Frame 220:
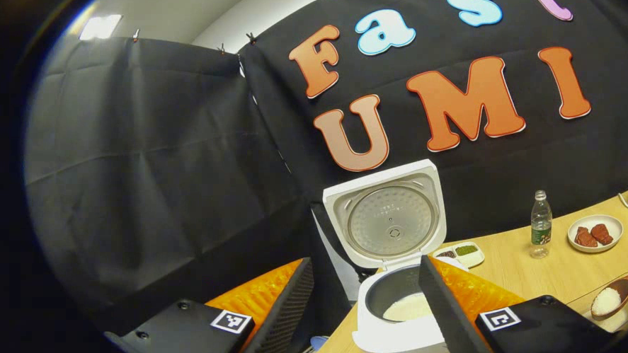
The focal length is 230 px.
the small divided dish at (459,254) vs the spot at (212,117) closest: The small divided dish at (459,254)
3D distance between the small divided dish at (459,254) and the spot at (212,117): 1106 millimeters
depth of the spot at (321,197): 1085 millimeters
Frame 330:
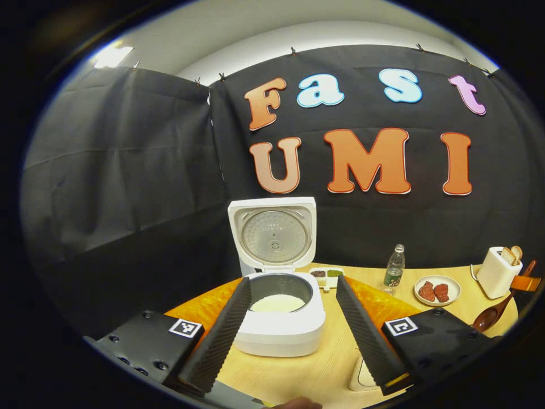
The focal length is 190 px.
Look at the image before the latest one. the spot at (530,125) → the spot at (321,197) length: 953 millimeters
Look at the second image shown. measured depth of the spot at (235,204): 475 millimeters
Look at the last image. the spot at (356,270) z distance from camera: 708 millimeters
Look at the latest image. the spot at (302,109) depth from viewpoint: 767 millimeters
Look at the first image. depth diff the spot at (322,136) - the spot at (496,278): 614 millimeters
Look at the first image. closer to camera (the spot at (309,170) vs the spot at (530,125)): The spot at (530,125)
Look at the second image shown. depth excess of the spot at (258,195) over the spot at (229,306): 953 millimeters
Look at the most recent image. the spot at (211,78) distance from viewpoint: 1021 millimeters
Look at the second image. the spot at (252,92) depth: 904 millimeters
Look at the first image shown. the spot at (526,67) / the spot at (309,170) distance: 1035 millimeters
